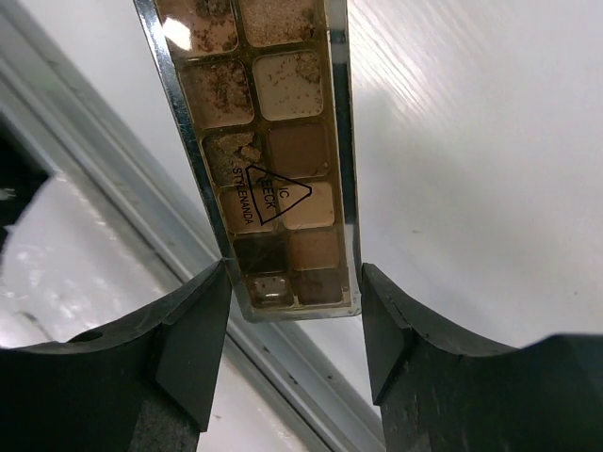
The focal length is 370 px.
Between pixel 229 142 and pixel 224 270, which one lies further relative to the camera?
pixel 224 270

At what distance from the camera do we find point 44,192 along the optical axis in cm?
30.1

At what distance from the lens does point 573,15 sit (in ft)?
0.62

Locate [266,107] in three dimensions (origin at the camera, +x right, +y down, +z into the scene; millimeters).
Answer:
(-13, -34, 108)

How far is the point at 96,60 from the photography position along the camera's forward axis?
26.9 centimetres

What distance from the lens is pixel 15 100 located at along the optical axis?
0.973 feet

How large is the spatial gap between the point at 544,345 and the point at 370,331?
87 mm

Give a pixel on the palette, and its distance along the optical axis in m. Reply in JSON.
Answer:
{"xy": [273, 141], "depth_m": 0.114}

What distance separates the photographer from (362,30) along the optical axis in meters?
0.22

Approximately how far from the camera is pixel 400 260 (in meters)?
0.24

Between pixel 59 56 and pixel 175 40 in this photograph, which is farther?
pixel 59 56

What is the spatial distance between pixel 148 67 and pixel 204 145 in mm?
186

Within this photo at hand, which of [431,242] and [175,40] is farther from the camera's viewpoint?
[431,242]

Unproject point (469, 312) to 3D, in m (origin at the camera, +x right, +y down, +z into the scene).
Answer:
(0.104, 0.058, 0.239)

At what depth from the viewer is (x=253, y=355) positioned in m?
0.30

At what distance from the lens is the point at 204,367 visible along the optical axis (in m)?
0.11

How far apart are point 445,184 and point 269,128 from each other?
0.485ft

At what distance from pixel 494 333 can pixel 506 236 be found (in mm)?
65
